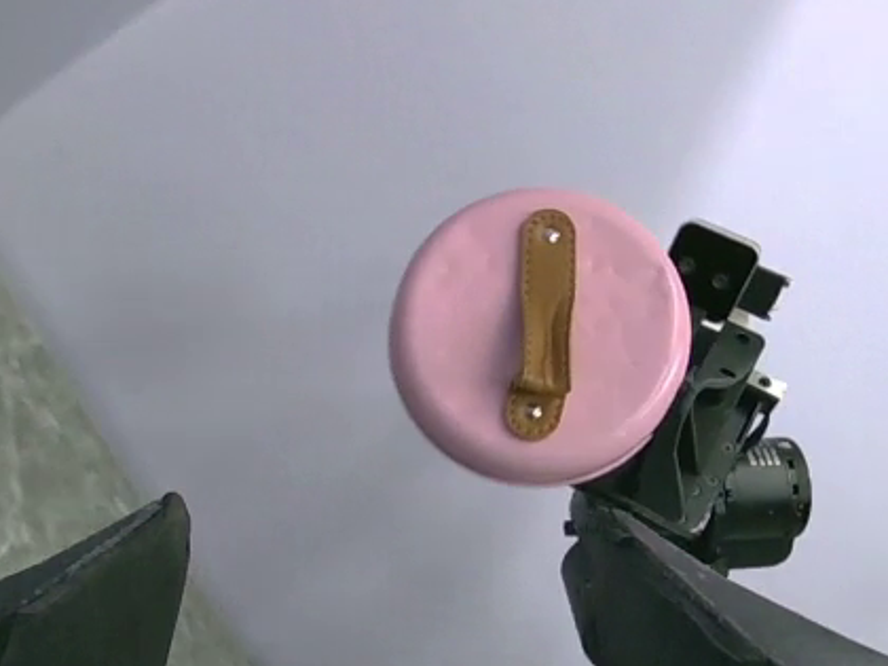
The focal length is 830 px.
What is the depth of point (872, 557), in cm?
85.4
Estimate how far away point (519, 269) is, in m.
0.285
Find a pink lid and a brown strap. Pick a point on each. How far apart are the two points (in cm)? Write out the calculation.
Pink lid: at (457, 303), depth ≈ 28.6 cm
Brown strap: at (542, 385), depth ≈ 27.2 cm
Gap across the image ≈ 4.0 cm
Depth gap = 28.6 - 27.2 = 1.4 cm
Distance = √(gap across the image² + depth gap²) = √(4.0² + 1.4²) = 4.2 cm
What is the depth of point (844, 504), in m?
0.845
